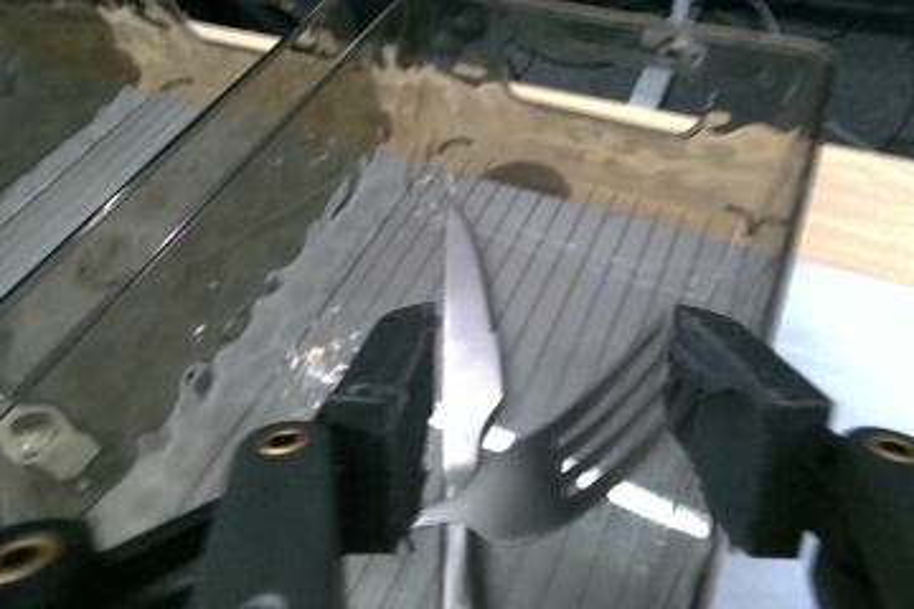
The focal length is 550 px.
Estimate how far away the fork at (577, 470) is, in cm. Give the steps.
Actual span ≈ 2.8 cm
Edge pixels: (544, 429), (599, 498)
Span in pixels = √((599 - 544)² + (498 - 429)²) = 88 px
Depth = focal length · actual span / span in pixels = 550 · 2.8 / 88 = 17.5 cm
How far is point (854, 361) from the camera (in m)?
0.192
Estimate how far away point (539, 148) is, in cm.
24.7
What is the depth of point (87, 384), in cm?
14.1
